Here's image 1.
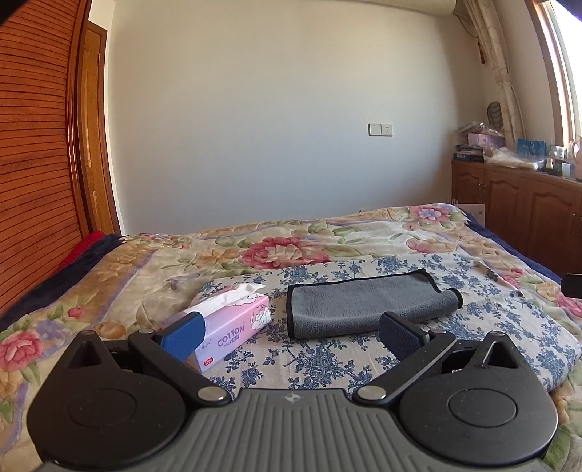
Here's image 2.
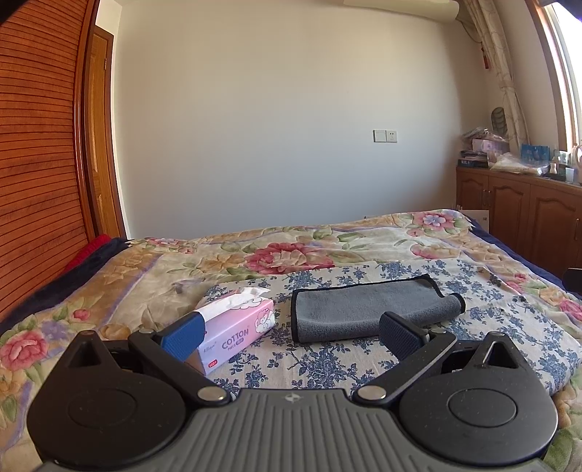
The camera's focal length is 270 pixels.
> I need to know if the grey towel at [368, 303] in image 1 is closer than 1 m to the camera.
Yes
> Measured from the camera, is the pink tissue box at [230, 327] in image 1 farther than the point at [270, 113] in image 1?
No
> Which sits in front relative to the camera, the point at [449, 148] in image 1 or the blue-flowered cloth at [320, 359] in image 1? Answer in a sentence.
Comparing how far the point at [449, 148] in image 1 and the blue-flowered cloth at [320, 359] in image 1 are from the camera, the nearer is the blue-flowered cloth at [320, 359] in image 1.
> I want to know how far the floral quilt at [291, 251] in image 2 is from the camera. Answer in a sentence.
Looking through the camera, the floral quilt at [291, 251] in image 2 is about 0.890 m away.
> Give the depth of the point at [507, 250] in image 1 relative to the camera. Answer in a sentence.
The scene depth at the point at [507, 250] in image 1 is 0.685 m.
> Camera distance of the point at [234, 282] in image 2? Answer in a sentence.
From the lens, the point at [234, 282] in image 2 is about 0.663 m away.
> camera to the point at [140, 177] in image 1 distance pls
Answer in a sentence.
The z-distance from the camera to the point at [140, 177] in image 1 is 1.674 m.
